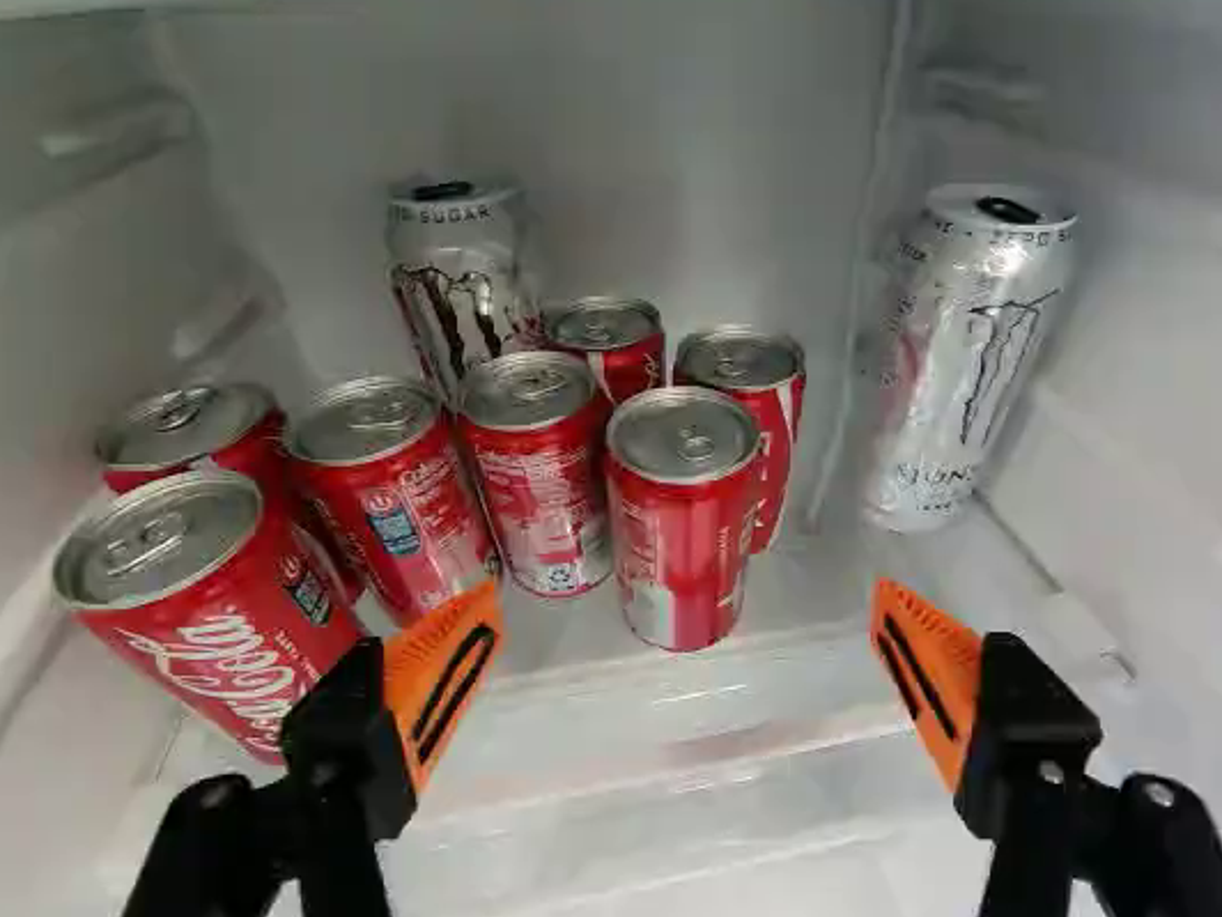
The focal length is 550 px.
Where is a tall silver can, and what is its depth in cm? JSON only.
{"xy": [977, 288], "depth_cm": 20.1}
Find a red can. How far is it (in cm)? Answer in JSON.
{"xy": [191, 578], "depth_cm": 14.8}
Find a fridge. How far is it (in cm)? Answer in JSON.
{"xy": [178, 106], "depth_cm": 25.7}
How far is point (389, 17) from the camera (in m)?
0.263
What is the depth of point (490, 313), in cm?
24.3
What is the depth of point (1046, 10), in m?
0.216
